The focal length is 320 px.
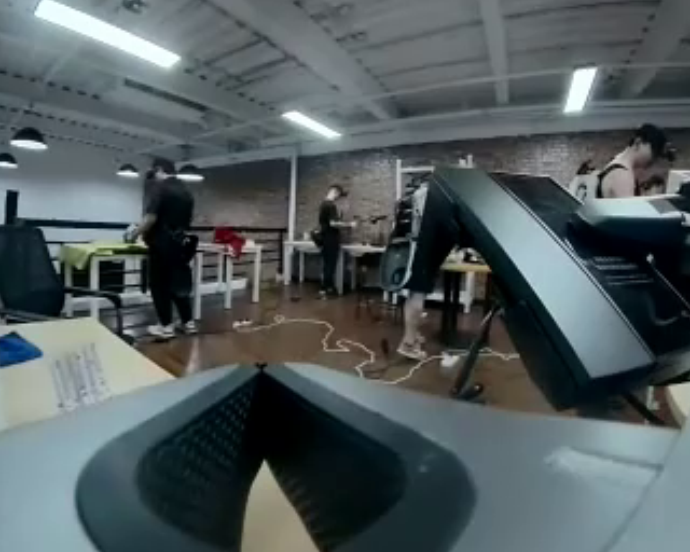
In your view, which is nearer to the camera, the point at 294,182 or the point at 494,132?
the point at 494,132

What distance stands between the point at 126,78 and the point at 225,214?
303.0 cm

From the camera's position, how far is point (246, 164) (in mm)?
5371

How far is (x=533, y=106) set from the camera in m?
3.653

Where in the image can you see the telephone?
(563, 287)

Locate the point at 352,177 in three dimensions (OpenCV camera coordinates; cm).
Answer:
(15.9, -154.7, 509.7)

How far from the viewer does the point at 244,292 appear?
4547mm

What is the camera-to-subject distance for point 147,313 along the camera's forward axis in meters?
3.041

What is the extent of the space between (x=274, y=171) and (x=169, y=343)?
3797 mm

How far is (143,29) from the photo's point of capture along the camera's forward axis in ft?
6.934

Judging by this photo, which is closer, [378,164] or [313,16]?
[313,16]

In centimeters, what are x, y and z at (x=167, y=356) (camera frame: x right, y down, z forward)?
(-126.9, 65.2, 218.6)

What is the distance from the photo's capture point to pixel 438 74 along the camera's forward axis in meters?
3.586

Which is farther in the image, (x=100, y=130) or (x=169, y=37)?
(x=100, y=130)

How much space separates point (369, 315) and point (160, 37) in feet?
12.528

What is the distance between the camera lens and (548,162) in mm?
4083

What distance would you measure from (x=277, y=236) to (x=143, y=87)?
10.470 feet

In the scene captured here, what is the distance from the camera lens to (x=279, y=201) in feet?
17.675
